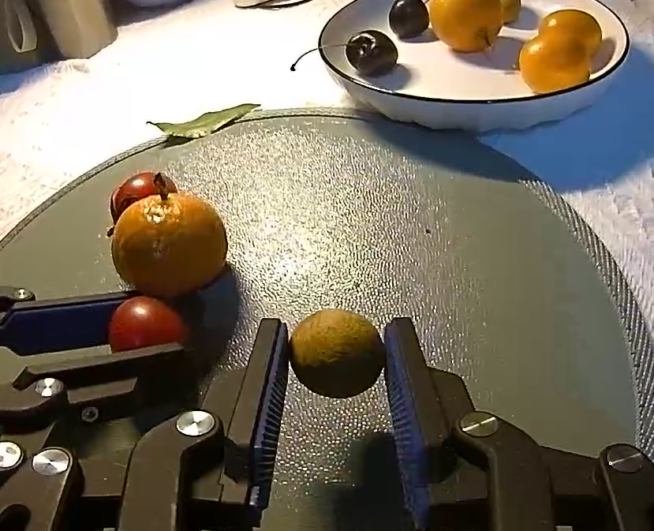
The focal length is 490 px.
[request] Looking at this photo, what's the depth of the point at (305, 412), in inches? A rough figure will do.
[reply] 6
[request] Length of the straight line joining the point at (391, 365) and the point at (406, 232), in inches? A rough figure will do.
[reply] 3
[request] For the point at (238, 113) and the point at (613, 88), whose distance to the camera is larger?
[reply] point at (238, 113)
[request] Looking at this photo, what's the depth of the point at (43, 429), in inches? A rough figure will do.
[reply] 4
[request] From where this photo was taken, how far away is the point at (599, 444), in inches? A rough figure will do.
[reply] 5
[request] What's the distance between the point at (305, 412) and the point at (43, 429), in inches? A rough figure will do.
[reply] 3
